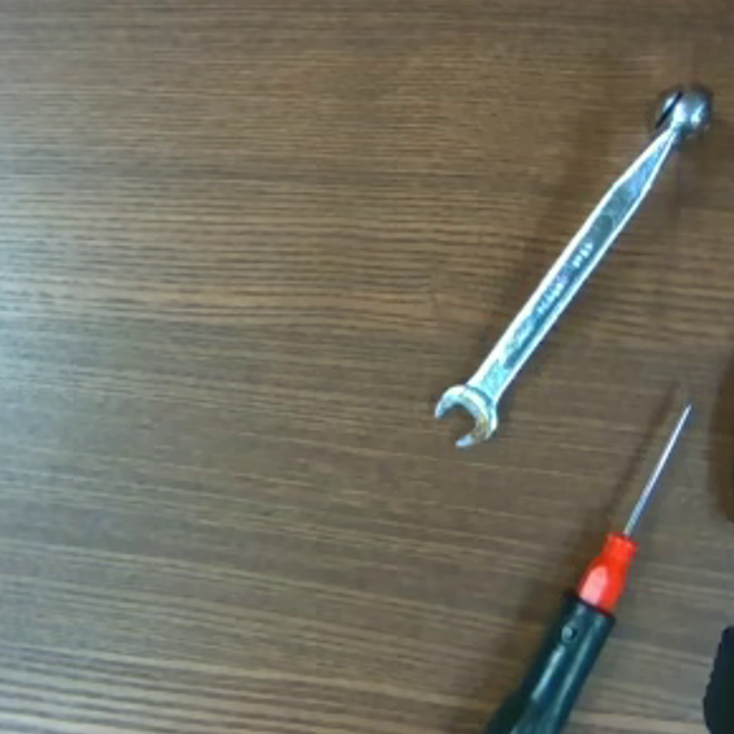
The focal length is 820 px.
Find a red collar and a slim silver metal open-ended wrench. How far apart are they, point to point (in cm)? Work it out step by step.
Red collar: pixel (606, 573), depth ≈ 25.4 cm
Slim silver metal open-ended wrench: pixel (575, 261), depth ≈ 25.5 cm
Gap across the image ≈ 9.7 cm
Depth gap = 25.5 - 25.4 = 0.1 cm
Distance = √(gap across the image² + depth gap²) = √(9.7² + 0.1²) = 9.7 cm
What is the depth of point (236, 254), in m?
0.290
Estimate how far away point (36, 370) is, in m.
0.298
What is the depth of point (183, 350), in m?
0.290
